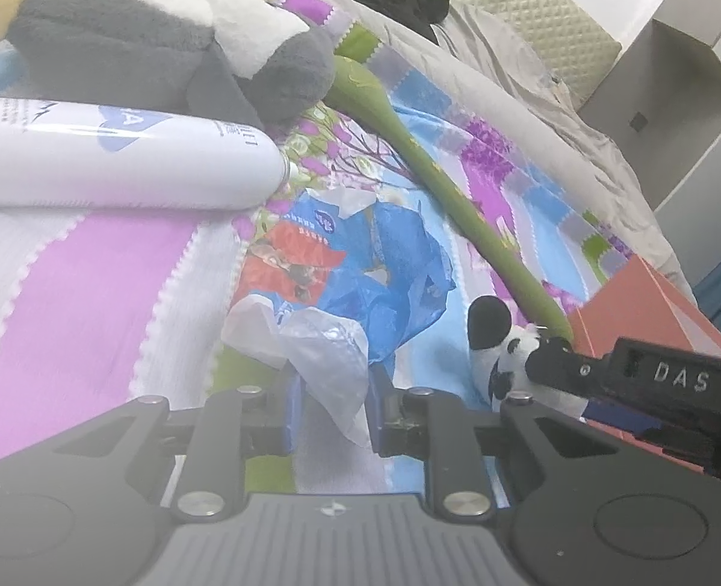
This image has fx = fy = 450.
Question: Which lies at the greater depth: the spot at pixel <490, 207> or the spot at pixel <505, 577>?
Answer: the spot at pixel <490, 207>

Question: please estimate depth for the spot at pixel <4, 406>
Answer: 13.0 cm

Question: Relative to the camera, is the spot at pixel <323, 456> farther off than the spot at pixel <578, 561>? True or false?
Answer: true

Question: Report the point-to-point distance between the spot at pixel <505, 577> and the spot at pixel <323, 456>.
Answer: 16.9 cm

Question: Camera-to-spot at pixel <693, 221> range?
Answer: 176.6 cm

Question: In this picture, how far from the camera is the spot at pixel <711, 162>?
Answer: 153.2 cm

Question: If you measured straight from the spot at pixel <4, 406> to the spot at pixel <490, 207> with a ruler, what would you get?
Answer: 52.3 cm

